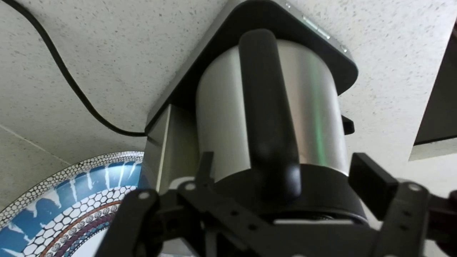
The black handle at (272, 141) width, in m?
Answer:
0.027 m
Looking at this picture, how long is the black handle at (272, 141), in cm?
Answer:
11.9 cm
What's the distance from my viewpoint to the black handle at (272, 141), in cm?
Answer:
14.7 cm
